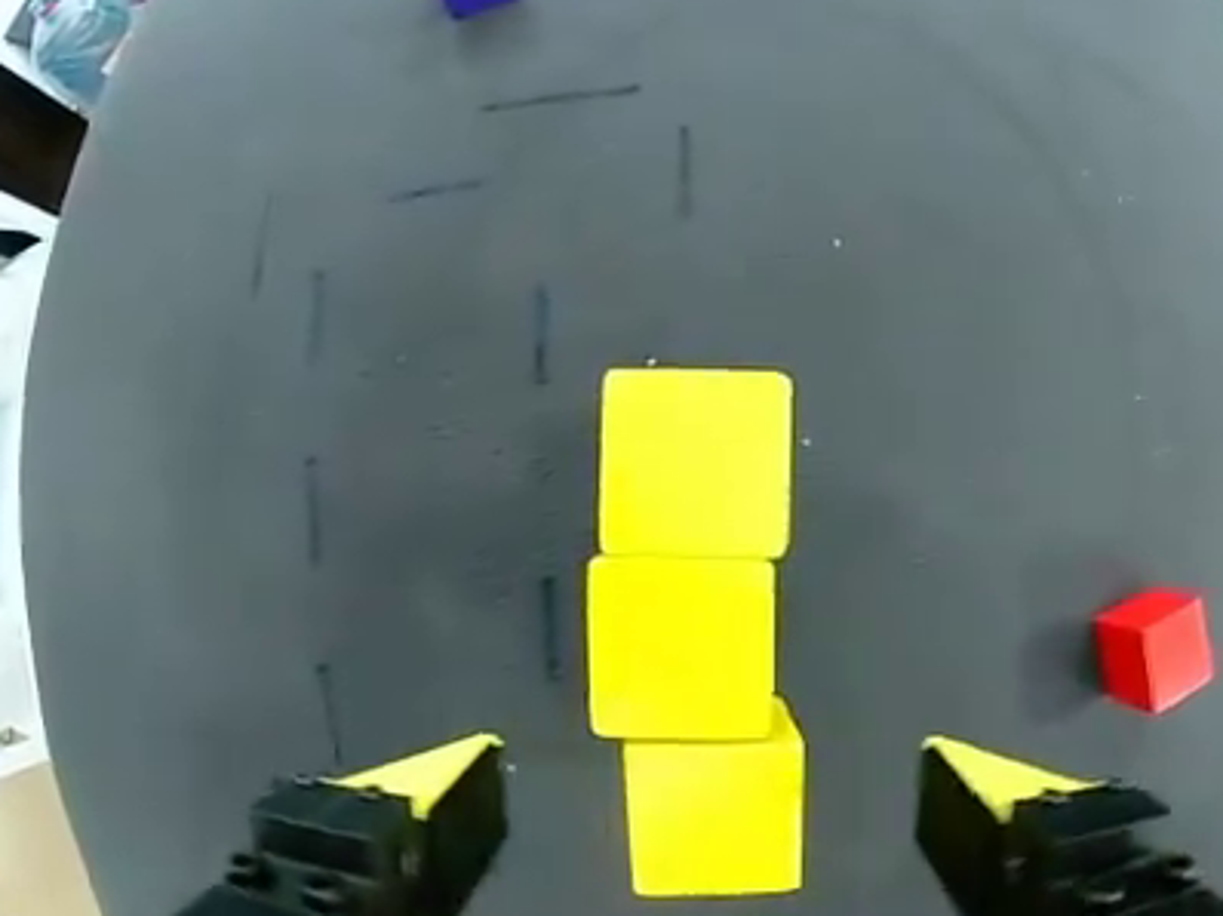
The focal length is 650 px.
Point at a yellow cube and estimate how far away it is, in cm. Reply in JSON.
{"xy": [696, 441], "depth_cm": 10.3}
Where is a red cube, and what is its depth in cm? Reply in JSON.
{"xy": [1153, 640], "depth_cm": 16.2}
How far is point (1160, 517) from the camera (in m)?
0.193
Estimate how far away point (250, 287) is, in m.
0.190
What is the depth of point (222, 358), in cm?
19.0
